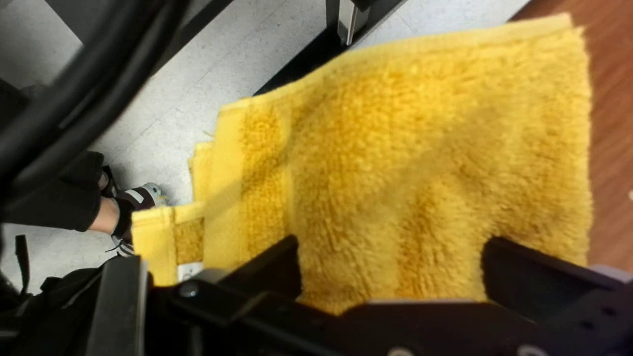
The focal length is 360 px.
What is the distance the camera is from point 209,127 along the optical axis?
3.238 ft

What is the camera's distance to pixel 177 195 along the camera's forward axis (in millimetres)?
999

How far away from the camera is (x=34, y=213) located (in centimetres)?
69.5

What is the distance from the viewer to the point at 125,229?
85.8 centimetres

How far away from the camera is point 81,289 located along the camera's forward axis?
79.6 cm

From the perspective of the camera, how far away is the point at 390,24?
813 millimetres

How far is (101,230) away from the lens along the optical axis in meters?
0.827

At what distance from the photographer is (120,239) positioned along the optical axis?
2.866 ft

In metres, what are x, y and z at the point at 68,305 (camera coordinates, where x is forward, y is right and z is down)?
(0.738, -0.508, 0.256)

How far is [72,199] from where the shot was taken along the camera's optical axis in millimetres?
749

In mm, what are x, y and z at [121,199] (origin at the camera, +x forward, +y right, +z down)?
(873, -474, 48)
